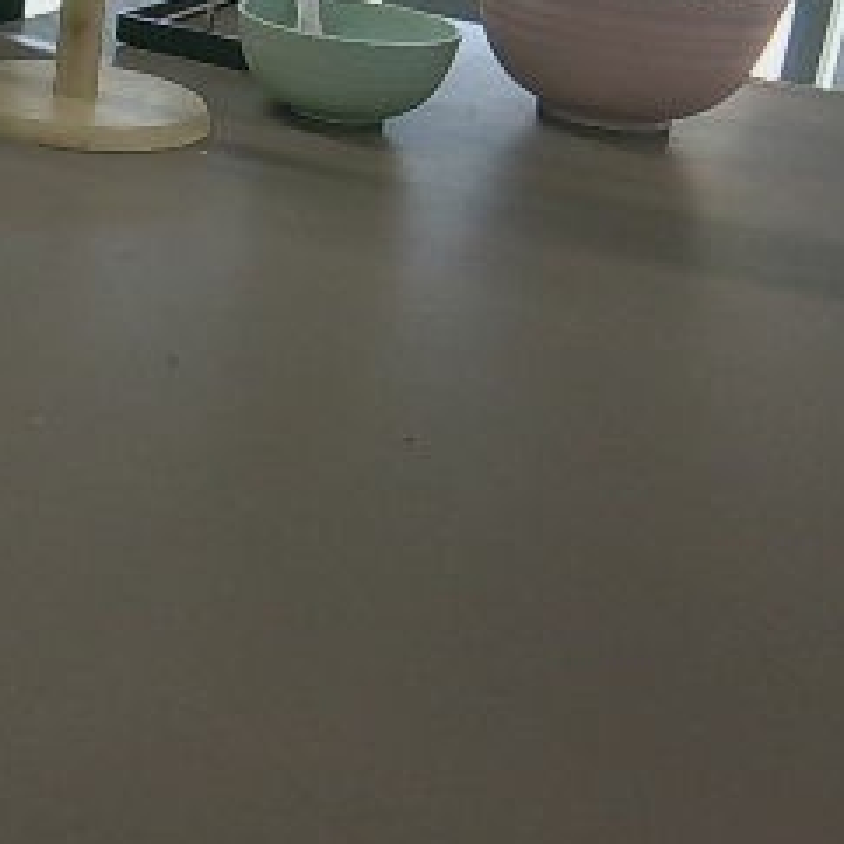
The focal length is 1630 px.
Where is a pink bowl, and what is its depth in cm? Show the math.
Pixel: (632, 57)
Endpoints: (484, 21), (763, 49)
Size in pixels = √((763 - 484)² + (49 - 21)²) = 280 px
Physical size ≈ 16.6 cm
Depth = focal length · physical size / size in pixels = 1630 · 16.6 / 280 = 96.6 cm
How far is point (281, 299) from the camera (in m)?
0.671
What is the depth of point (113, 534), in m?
0.472
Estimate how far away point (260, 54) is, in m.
0.947
